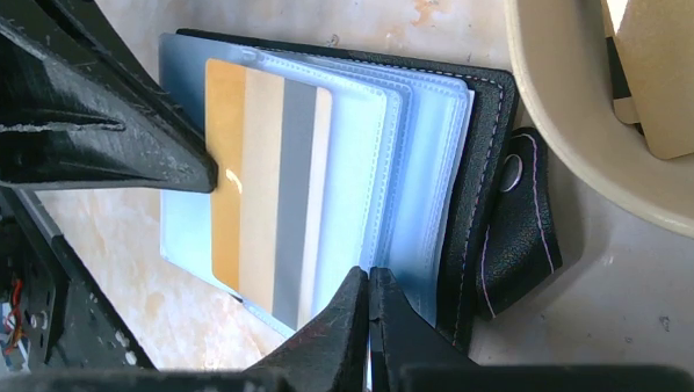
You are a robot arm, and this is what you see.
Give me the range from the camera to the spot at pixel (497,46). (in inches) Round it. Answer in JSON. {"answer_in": 5}
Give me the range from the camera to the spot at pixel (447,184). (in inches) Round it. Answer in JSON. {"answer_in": 5}
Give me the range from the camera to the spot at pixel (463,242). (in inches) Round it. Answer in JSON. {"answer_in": 5}
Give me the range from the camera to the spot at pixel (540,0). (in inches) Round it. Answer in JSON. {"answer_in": 3}
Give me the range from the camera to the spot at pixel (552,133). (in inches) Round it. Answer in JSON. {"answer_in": 3}
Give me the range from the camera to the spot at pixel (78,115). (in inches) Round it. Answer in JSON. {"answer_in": 7}
